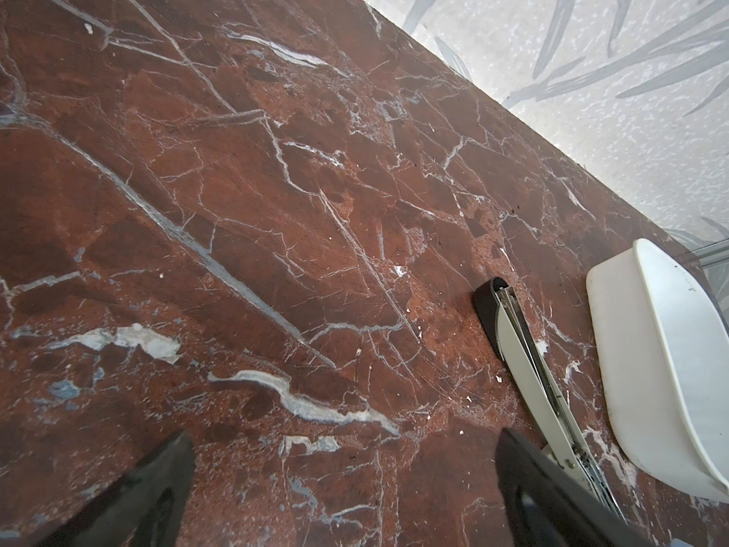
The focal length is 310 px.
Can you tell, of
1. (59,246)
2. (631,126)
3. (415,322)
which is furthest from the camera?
(631,126)

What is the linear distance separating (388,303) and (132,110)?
8.74 inches

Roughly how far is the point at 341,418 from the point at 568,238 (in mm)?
411

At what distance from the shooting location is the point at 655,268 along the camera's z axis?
419 millimetres

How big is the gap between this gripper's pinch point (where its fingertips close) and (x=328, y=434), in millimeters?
102

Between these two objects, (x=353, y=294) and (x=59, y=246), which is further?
(x=353, y=294)

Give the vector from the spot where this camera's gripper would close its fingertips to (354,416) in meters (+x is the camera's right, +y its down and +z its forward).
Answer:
(0.000, 0.036, 0.105)

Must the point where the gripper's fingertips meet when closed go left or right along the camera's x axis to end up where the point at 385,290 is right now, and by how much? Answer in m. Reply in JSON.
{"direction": "right", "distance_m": 0.023}

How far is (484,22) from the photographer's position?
45.5cm

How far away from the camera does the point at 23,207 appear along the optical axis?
148 mm

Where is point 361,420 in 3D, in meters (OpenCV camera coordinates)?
(-0.003, 0.089, 0.200)

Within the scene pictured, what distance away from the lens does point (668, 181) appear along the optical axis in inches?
24.68

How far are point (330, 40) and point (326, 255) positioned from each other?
0.255m

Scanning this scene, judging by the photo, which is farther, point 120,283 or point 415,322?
point 415,322

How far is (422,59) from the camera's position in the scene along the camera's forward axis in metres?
0.432

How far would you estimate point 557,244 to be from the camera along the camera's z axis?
0.422 meters

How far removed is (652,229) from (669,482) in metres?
0.489

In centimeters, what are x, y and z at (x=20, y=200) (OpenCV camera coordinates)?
(-18.1, -3.6, 14.9)

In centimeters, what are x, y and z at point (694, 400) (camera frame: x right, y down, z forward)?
(39.1, 14.1, 39.4)

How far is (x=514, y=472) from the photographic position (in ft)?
0.285

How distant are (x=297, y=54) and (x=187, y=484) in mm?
341

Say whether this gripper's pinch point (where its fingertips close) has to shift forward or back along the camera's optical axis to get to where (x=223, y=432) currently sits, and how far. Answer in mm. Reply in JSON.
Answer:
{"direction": "forward", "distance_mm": 65}

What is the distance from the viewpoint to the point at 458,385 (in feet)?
0.822

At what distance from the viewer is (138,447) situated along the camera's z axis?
139mm

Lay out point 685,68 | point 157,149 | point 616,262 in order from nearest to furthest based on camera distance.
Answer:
point 157,149 → point 616,262 → point 685,68

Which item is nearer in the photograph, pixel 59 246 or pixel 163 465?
pixel 163 465

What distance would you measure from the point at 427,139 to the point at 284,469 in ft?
1.102
